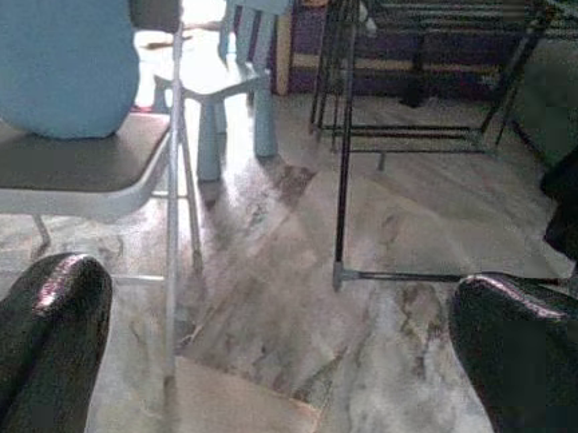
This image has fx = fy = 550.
Using depth, how far is the spot at column 78, row 237 from the spot at column 522, row 358, in mm?
1401 millimetres

How do the spot at column 371, row 292 and the spot at column 75, row 382 compare, which is closer to the camera?
The spot at column 75, row 382

Can you tell me whether the spot at column 522, row 358 or the spot at column 368, row 388 is closer to the camera?
The spot at column 522, row 358

Which is nearer in depth, the spot at column 78, row 237 or the spot at column 337, row 364?
The spot at column 337, row 364

From where this photo was taken, how far away is the spot at column 280, row 275, in mm?
1282 millimetres

